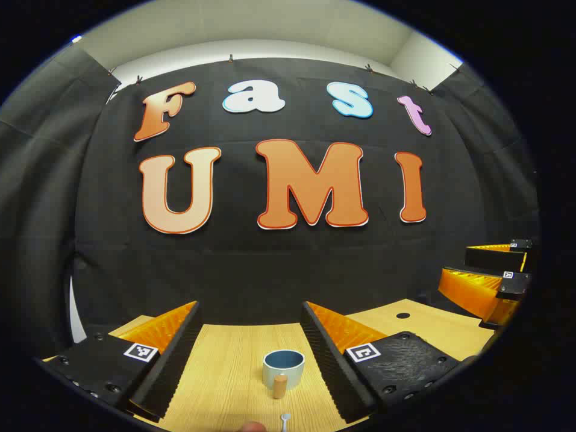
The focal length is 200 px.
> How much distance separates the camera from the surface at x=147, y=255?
Roughly 46.3 cm.
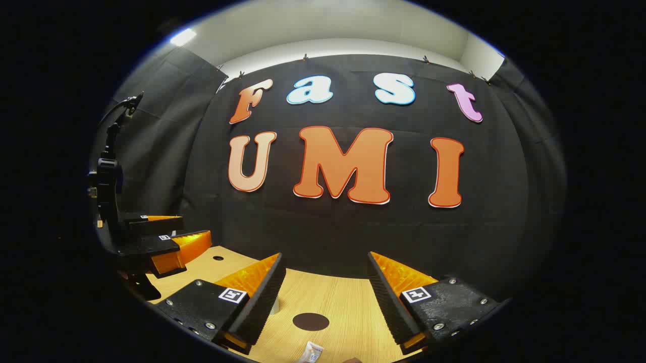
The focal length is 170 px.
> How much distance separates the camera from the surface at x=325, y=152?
Roughly 57.8 cm.
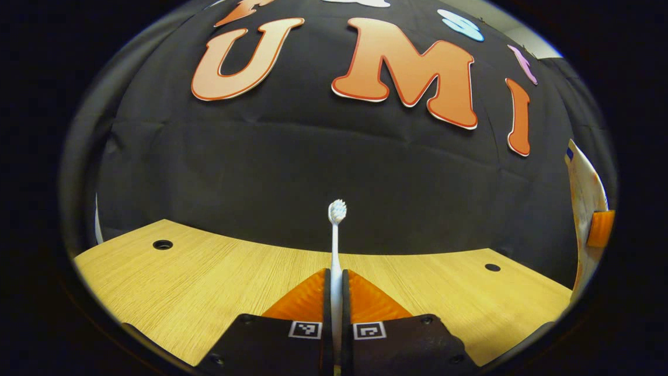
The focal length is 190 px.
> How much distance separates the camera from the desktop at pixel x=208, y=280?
Roughly 24.5 cm.
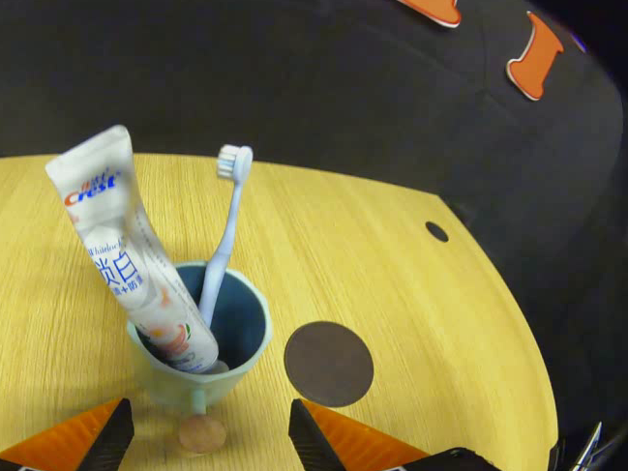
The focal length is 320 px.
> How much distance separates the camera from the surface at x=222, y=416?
Roughly 21.0 cm.
